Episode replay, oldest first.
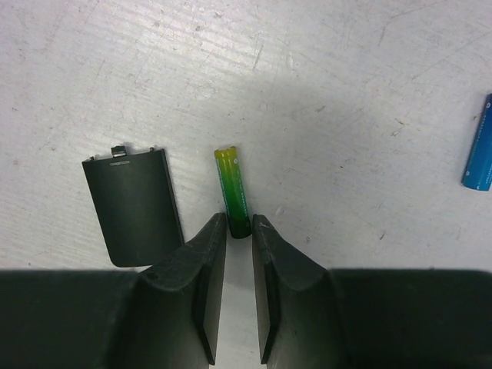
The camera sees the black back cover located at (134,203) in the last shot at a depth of 14.3 centimetres.
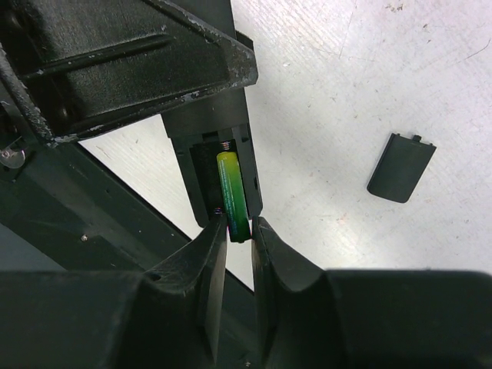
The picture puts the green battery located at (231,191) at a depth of 14.2 centimetres.
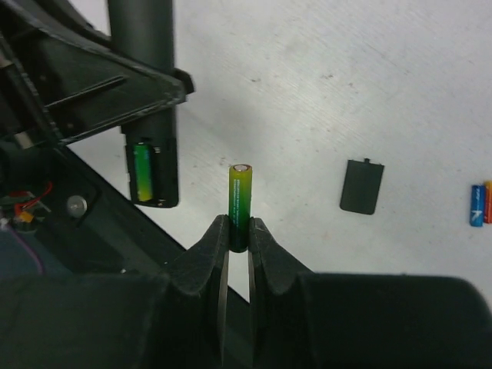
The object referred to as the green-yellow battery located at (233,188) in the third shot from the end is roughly 4.4 centimetres long.
